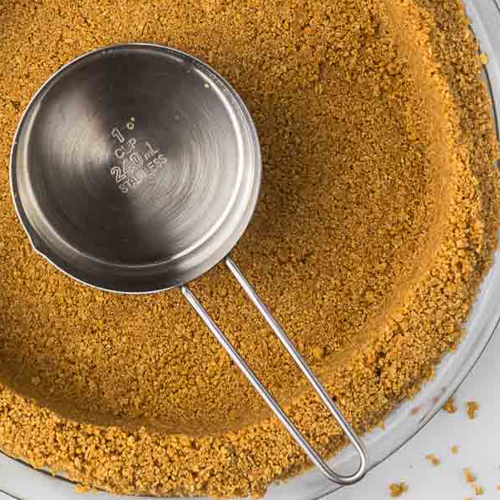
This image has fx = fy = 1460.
Looking through the camera, the glass pie pan near (x=61, y=487) is about 497 mm away.
The estimated width of the measuring cup handle near (x=268, y=394) is 18 mm.
When sizing up the stainless steel measuring cup near (x=150, y=189) and the measuring cup handle near (x=268, y=394), the larger one is the stainless steel measuring cup.
The estimated width of the stainless steel measuring cup near (x=150, y=189) is 81 mm.
